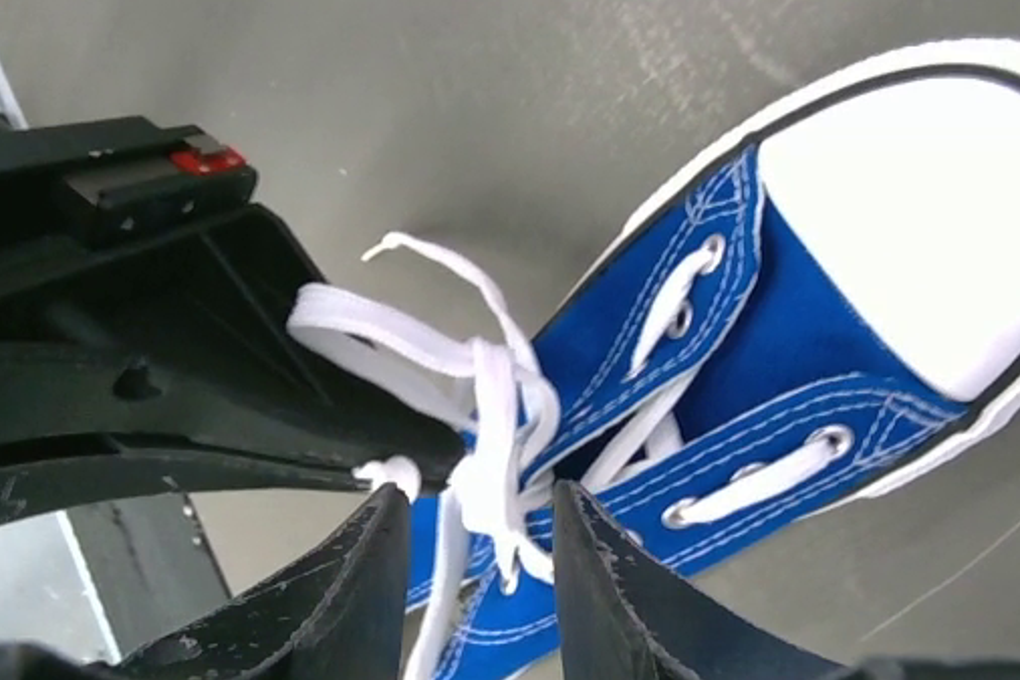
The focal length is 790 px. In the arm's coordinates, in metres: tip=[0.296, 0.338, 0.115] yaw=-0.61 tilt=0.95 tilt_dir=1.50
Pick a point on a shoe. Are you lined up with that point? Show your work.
Shoe: pixel (869, 273)
Where the gripper would land, going straight down: (601, 460)
Gap right in the picture ≈ 0.056 m
Gap up in the picture ≈ 0.044 m
Picture right, in the arm's axes = (cos(yaw), sin(yaw)) = (cos(-0.61), sin(-0.61)) = (0.820, -0.573)
Picture up, in the arm's axes = (-sin(yaw), cos(yaw)) = (0.573, 0.820)
Move = gap right × picture right + gap up × picture up = 0.056 × (0.820, -0.573) + 0.044 × (0.573, 0.820) = (0.071, 0.004) m
Goal = tip + move = (0.296, 0.338) + (0.071, 0.004) = (0.367, 0.342) m
Length of the move = √(0.071² + 0.004²) = 0.071 m
Lined up (within 0.02 m)? 0.071 ≥ 0.02, so no
